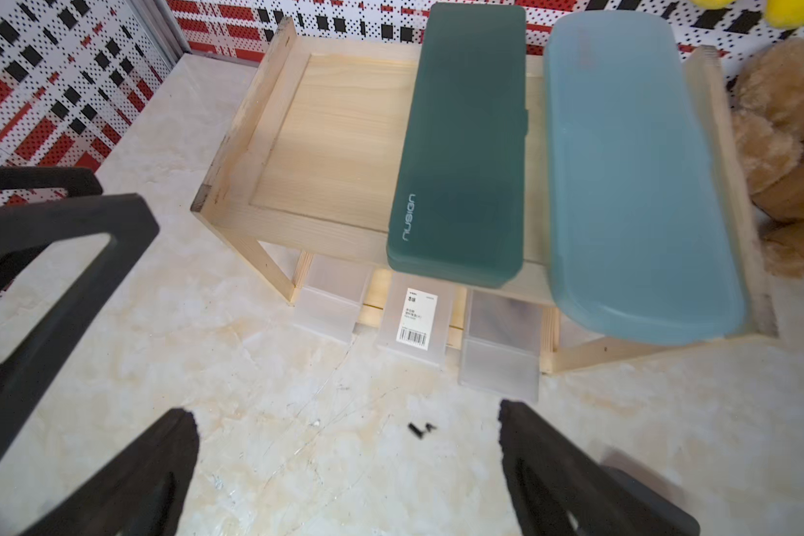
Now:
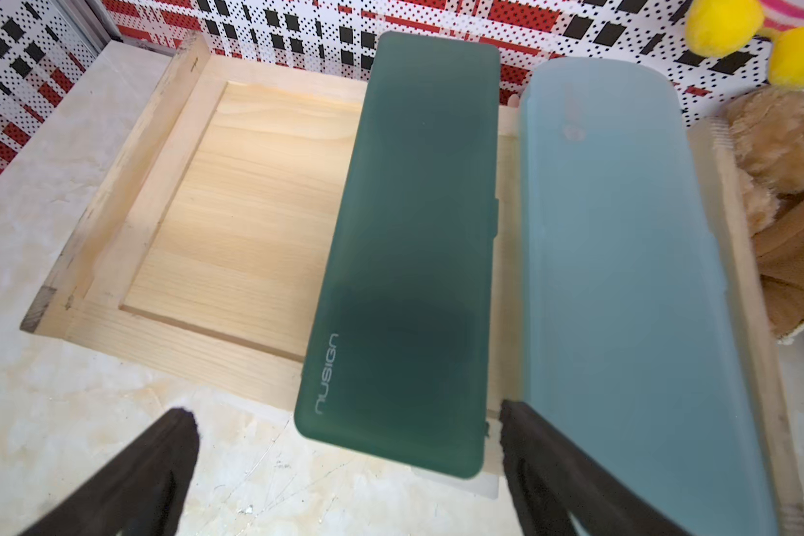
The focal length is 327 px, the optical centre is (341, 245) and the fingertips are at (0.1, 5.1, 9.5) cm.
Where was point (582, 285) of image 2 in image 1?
[595, 166]
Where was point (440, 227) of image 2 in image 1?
[483, 129]
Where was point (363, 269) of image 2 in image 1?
[427, 160]
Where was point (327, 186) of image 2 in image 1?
[394, 120]
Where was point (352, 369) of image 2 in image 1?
[425, 220]
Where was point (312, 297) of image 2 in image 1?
[388, 192]
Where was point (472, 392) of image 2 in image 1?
[512, 231]
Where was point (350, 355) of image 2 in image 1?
[423, 211]
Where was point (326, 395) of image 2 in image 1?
[409, 230]
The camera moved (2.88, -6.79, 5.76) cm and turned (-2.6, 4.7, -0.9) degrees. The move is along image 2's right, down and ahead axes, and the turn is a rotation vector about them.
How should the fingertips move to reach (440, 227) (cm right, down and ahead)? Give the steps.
In image 1: (483, 129)
Lens distortion: small, but non-square pixels can throw off triangulation
Estimated depth ≈ 15.3 cm
Right of the camera = (x − centre x) × depth / focal length = (440 − 341) × 15.3 / 327 = 4.6 cm
Down from the camera = (y − centre y) × depth / focal length = (227 − 245) × 15.3 / 327 = -0.8 cm
From the fingertips = (right, down, depth) − fingertips = (4.6, -0.8, 15.3) − (0.1, 5.1, 9.5) = (4.5, -5.9, 5.8) cm
Between the fingers? no
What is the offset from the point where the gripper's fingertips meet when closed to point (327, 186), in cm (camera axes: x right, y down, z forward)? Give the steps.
In image 1: (394, 120)
Lens distortion: small, but non-square pixels can throw off triangulation
Estimated depth ≈ 19.2 cm
Right of the camera ≈ -0.8 cm
Down from the camera ≈ -3.2 cm
From the fingertips = (right, down, depth) − fingertips = (-0.8, -3.2, 19.2) − (0.1, 5.1, 9.5) = (-0.9, -8.3, 9.7) cm
Between the fingers? no
